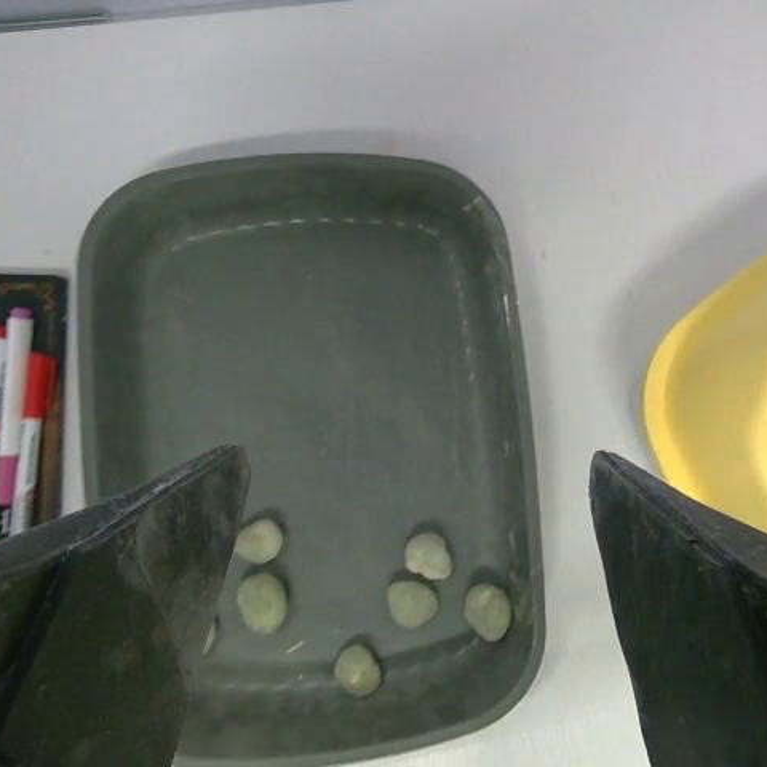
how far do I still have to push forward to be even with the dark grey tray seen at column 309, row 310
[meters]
0.235 m.

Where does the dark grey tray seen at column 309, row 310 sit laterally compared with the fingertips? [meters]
Left 0.095 m.

